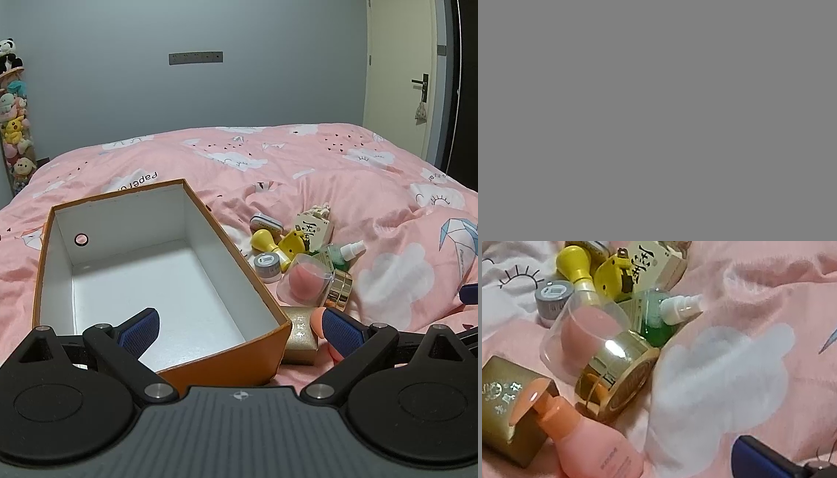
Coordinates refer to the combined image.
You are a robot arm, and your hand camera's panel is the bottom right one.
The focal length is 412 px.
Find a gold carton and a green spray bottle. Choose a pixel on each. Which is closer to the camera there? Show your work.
Gold carton: at (504, 404), depth ≈ 27.8 cm
Green spray bottle: at (662, 316), depth ≈ 34.1 cm
Depths: 27.8 < 34.1
Closer: gold carton
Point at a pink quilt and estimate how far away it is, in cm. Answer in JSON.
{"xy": [800, 245], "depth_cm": 31.1}
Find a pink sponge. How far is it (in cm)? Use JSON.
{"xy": [586, 328], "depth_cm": 32.9}
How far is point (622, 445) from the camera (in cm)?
28.1
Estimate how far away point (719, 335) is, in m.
0.294
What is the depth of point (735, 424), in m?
0.245
